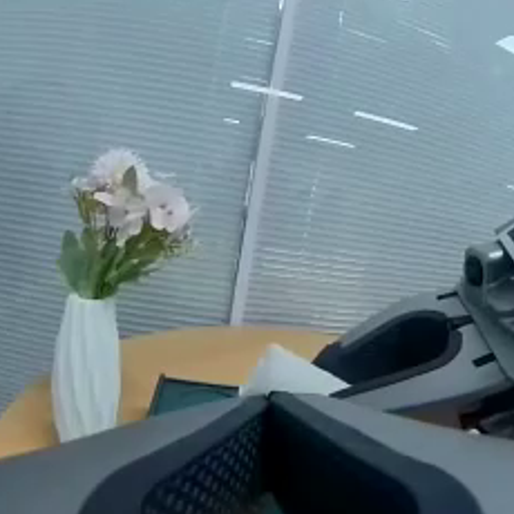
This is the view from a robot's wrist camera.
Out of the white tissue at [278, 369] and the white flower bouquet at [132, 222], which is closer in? the white tissue
